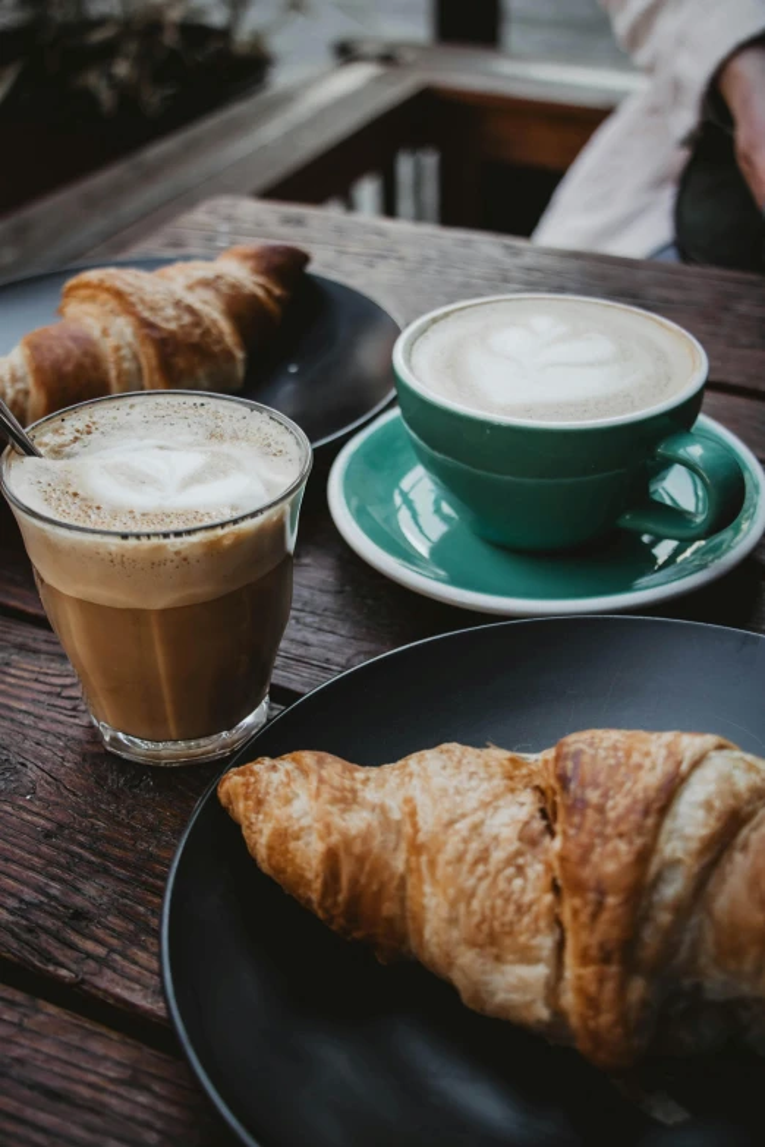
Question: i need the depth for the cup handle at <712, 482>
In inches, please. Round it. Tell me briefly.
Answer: From the lens, the cup handle at <712, 482> is about 20 in away.

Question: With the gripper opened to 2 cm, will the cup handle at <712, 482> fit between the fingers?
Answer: nope

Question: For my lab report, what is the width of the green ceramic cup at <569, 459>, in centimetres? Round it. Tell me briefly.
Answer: The real width of the green ceramic cup at <569, 459> is roughly 11 cm.

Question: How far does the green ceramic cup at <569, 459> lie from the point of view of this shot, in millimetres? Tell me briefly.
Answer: The green ceramic cup at <569, 459> is at a depth of 525 mm.

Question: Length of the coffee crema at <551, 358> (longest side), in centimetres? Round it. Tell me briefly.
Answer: The overall length of the coffee crema at <551, 358> works out to 10 cm.

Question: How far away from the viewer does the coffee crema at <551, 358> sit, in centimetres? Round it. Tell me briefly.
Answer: In this image, the depth of the coffee crema at <551, 358> is roughly 57 cm.

